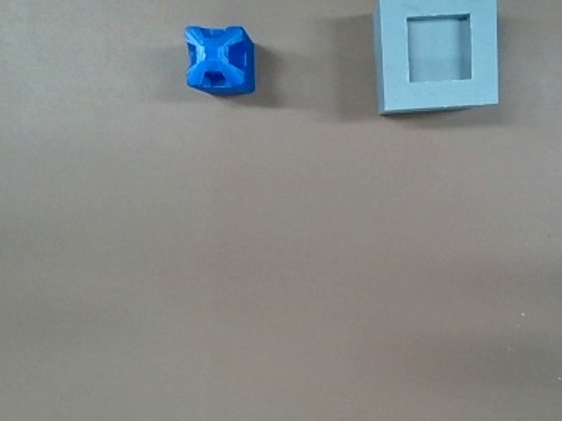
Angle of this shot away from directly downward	8°
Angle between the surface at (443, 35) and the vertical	86°
